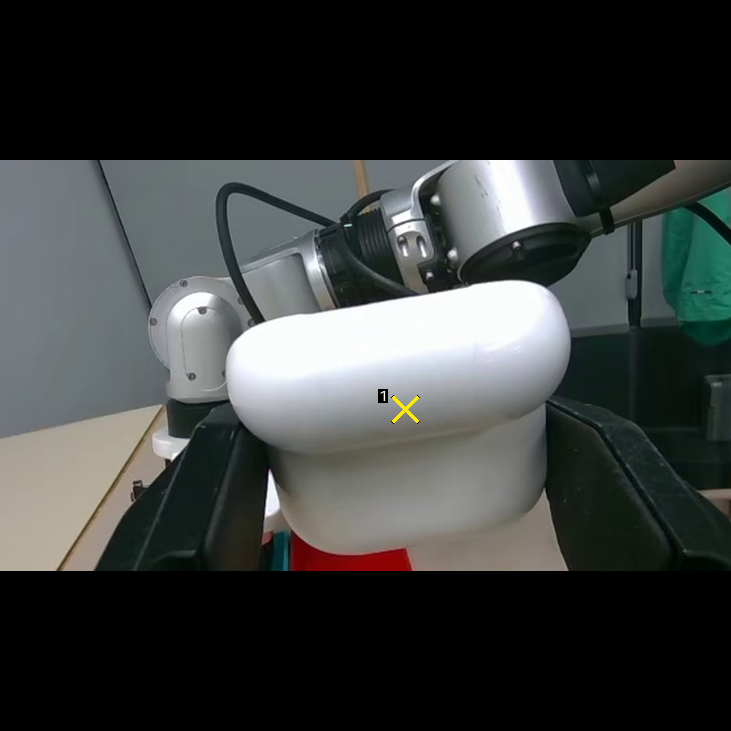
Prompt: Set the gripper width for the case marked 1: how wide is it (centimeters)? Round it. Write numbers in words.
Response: four centimetres

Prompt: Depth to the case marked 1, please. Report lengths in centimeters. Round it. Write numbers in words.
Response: seven centimetres

